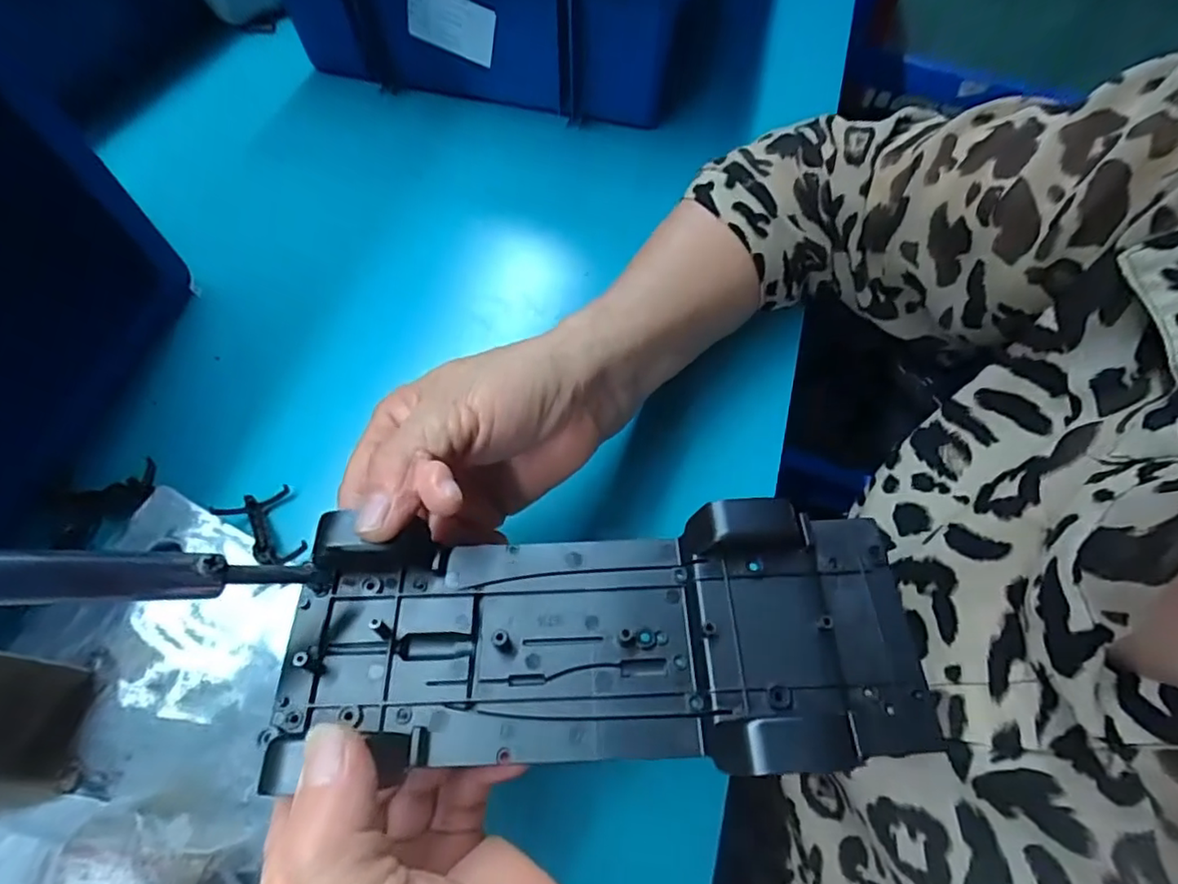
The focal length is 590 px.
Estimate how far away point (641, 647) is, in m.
0.17
